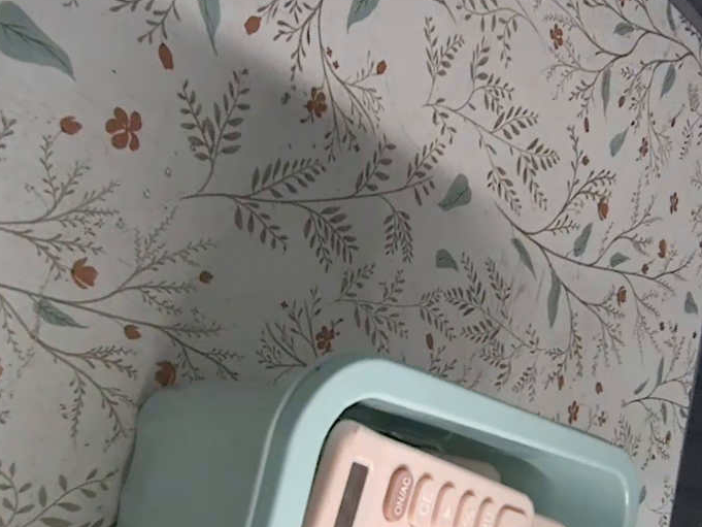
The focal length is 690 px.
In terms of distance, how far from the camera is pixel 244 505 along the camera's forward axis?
0.638ft

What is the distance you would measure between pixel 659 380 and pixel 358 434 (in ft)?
1.68

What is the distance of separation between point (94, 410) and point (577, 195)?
1.261 feet

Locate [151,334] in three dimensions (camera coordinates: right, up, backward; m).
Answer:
(-0.091, -0.031, -0.311)

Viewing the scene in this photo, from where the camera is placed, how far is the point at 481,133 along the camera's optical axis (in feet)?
1.52

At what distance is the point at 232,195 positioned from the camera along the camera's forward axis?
0.34 m

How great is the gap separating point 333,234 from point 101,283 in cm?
13.2

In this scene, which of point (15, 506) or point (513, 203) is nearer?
point (15, 506)

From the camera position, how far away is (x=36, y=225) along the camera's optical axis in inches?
11.01

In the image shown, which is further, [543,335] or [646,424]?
[646,424]

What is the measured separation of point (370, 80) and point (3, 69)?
0.19 meters

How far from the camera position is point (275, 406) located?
195 mm

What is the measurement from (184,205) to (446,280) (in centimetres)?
18.4

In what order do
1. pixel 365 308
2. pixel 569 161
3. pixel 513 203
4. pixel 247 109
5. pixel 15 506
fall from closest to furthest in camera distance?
1. pixel 15 506
2. pixel 247 109
3. pixel 365 308
4. pixel 513 203
5. pixel 569 161

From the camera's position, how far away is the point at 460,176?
0.45m

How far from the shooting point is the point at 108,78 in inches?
11.94

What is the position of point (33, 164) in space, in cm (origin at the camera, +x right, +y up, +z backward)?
(-12.6, 3.4, -28.0)

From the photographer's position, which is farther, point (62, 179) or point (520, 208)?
point (520, 208)

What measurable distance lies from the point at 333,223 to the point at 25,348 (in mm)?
171

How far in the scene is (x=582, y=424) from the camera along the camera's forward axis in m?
0.55

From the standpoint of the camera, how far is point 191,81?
0.33 metres

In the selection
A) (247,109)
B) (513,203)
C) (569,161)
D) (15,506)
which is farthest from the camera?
(569,161)

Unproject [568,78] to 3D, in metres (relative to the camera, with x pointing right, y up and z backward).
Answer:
(0.151, 0.115, -0.526)
